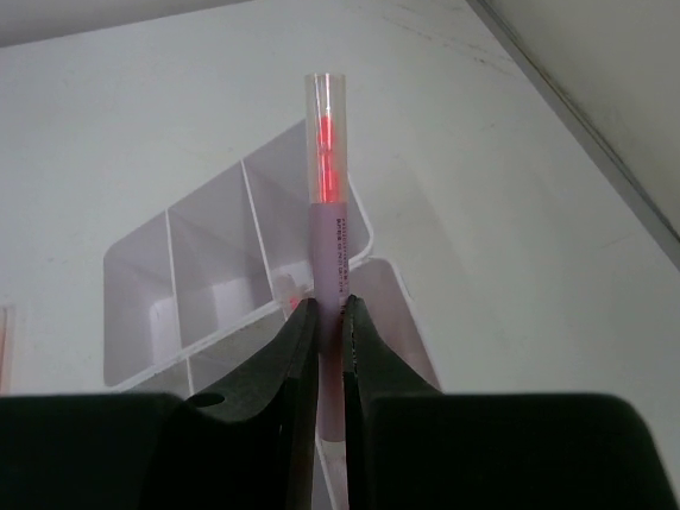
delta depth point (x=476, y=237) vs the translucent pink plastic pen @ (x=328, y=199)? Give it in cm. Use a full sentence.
The front-to-back separation from the translucent pink plastic pen @ (x=328, y=199) back to point (x=476, y=237) is 21.9 centimeters.
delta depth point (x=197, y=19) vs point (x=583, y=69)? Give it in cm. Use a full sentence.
The front-to-back separation from point (x=583, y=69) back to point (x=197, y=19) is 12.1 centimeters.
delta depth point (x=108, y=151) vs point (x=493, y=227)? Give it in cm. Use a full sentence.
The front-to-back separation from point (x=493, y=227) back to point (x=108, y=151) is 7.2 centimeters.
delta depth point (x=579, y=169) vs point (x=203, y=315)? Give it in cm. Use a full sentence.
The front-to-back separation from point (x=203, y=315) back to point (x=579, y=169) is 10.0 centimeters.
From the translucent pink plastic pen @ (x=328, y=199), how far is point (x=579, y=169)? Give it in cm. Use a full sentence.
distance from the translucent pink plastic pen @ (x=328, y=199) to point (x=579, y=169) is roughly 32.8 centimeters
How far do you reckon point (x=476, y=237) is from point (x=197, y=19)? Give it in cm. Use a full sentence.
The real-world distance between point (x=476, y=237) and point (x=197, y=19) is approximately 42.1 centimeters.
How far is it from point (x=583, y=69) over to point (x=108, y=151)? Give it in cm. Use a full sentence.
The estimated distance from point (x=108, y=151) to point (x=583, y=69) is 44.5 centimeters.
